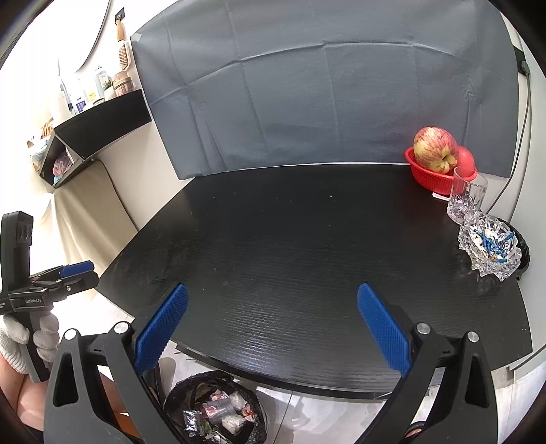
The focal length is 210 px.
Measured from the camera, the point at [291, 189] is 0.46 meters away.
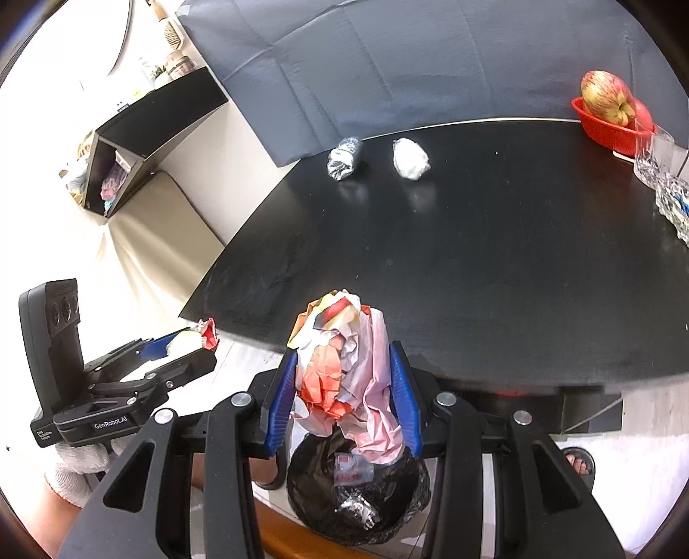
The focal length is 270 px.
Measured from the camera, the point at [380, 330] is 0.11 meters away.
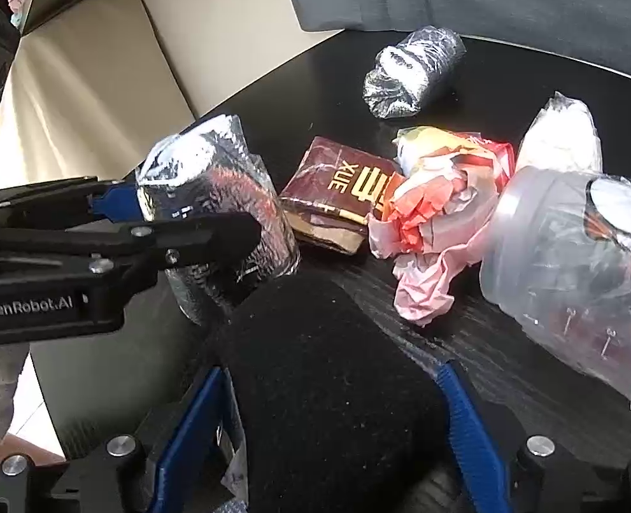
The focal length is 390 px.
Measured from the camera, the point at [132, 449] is 0.07 meters away.
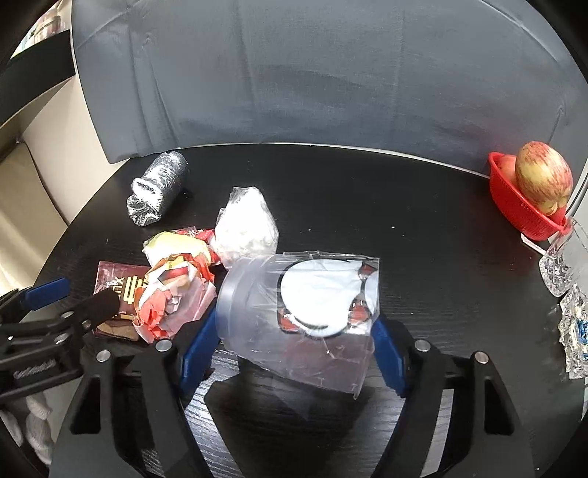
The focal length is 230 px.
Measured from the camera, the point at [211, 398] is 0.11 meters away.
